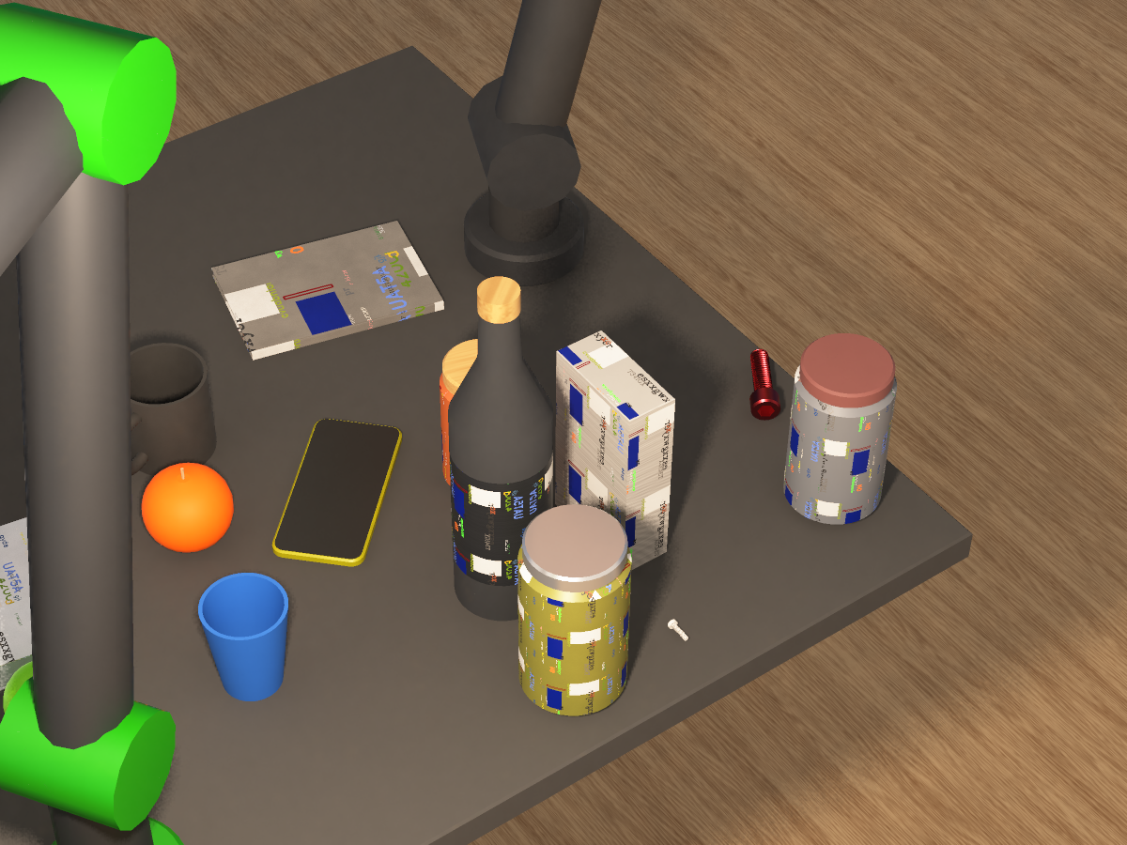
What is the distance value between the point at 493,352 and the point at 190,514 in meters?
0.313

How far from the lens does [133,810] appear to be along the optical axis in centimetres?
147.1

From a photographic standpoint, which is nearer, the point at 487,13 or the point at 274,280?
the point at 274,280

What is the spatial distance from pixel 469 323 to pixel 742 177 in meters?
1.675

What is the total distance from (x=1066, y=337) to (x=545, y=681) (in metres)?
1.867

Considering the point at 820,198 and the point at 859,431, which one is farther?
the point at 820,198

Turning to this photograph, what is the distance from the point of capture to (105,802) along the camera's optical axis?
1.440m

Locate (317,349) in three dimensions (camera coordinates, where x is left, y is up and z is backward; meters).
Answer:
(0.211, 0.062, -2.004)

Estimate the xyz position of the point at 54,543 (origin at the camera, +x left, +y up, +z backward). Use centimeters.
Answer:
(29.7, -7.0, -136.2)

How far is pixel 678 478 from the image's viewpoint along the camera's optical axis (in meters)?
1.896

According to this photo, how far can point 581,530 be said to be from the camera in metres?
1.646

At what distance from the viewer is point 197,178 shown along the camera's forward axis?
217.2 cm

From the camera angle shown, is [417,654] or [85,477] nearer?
[85,477]

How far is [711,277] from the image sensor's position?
11.374 feet

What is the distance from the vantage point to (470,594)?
177.7cm

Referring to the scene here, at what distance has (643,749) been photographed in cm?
283.4

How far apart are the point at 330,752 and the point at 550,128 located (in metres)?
0.584
